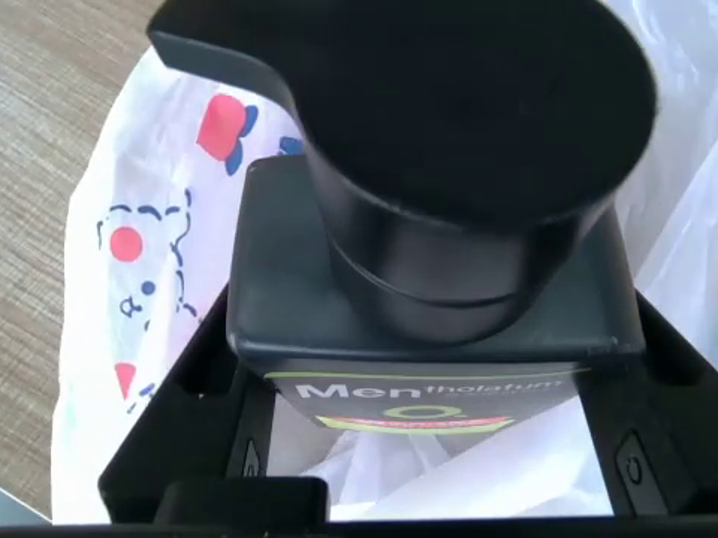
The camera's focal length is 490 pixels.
Distance of the broad round cap at pixel (473, 224) from the lens? Reply in plain English.
Maybe 4.1 centimeters.

Distance of point (229, 428) from the lens? Reply in plain English.
Maybe 7.5 centimeters.

Distance of point (32, 84) from the lens? Reply in plain English.
Maybe 23.7 centimeters.

Distance of point (154, 235) from the lens? Reply in plain English.
Maybe 16.4 centimeters.

Distance of point (172, 319) from the lens? Reply in plain English.
Maybe 16.4 centimeters.

Distance of point (202, 359) from the lens? Reply in plain English.
Maybe 8.8 centimeters.

Given 10 centimeters, is point (278, 205) nearer the camera than that?
yes

